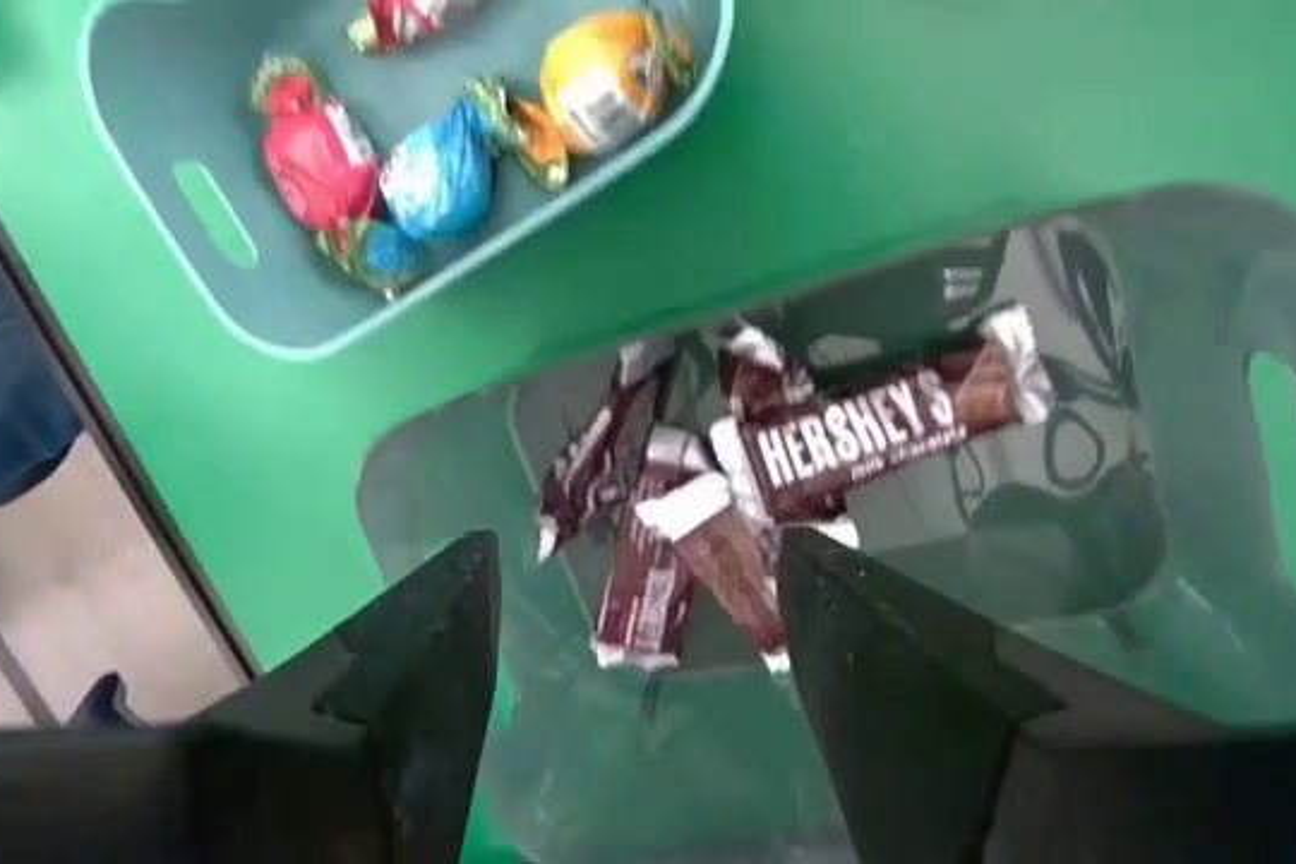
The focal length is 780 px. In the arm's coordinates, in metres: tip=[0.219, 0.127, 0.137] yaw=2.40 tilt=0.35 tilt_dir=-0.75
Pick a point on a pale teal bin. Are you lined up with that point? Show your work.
Pale teal bin: pixel (195, 205)
Spot straight below the gripper: (761, 363)
Gap right in the picture ≈ -0.163 m
Gap up in the picture ≈ 0.038 m
Picture right, in the arm's axes = (cos(yaw), sin(yaw)) = (cos(2.40), sin(2.40)) = (-0.737, 0.675)
Picture up, in the arm's axes = (-sin(yaw), cos(yaw)) = (-0.675, -0.737)
Move = gap right × picture right + gap up × picture up = -0.163 × (-0.737, 0.675) + 0.038 × (-0.675, -0.737) = (0.094, -0.138) m
Target = tip + move = (0.219, 0.127) + (0.094, -0.138) = (0.313, -0.011) m
Distance to move = √(0.094² + (-0.138)²) = 0.167 m
Lined up (within 0.02 m)? 0.167 ≥ 0.02, so no
